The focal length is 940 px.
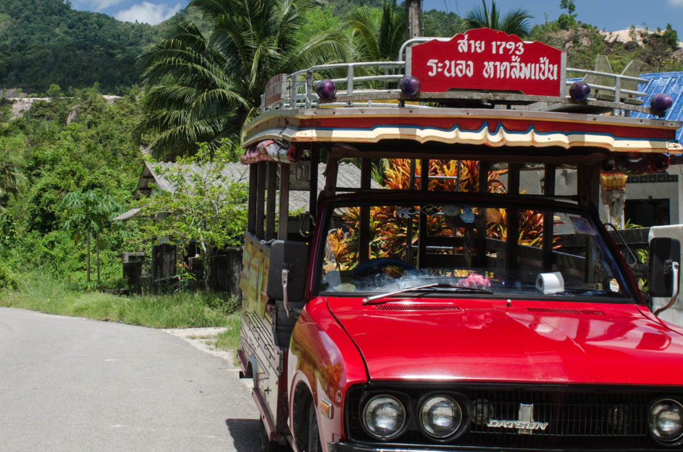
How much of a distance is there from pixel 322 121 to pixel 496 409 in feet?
6.34

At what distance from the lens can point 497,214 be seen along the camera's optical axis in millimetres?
6055

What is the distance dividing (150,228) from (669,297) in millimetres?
19561

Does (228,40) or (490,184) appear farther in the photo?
(228,40)

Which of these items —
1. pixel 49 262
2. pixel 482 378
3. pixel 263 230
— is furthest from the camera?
pixel 49 262

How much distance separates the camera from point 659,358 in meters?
4.36

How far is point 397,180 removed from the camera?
1251cm

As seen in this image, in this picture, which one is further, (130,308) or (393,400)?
(130,308)

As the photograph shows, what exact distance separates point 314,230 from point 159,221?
1938 centimetres

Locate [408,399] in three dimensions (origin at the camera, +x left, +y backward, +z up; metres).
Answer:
(-0.28, -4.09, -0.74)

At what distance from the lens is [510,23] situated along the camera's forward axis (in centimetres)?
2446

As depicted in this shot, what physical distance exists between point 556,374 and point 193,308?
1663cm

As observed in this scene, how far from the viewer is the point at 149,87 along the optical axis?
28.9 meters

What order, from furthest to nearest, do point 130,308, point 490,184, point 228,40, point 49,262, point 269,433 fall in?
point 49,262
point 228,40
point 130,308
point 490,184
point 269,433

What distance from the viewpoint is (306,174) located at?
23.5 ft

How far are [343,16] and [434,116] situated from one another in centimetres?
4049

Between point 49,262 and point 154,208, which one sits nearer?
point 154,208

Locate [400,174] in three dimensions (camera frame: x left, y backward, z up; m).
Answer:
(-0.74, -12.18, 0.66)

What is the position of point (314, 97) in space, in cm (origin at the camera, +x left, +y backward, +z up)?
(16, -566, 78)

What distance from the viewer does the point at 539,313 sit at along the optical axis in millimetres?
5128

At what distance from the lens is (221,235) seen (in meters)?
23.0

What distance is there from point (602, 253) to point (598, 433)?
175 centimetres

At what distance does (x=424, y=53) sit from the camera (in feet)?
18.8
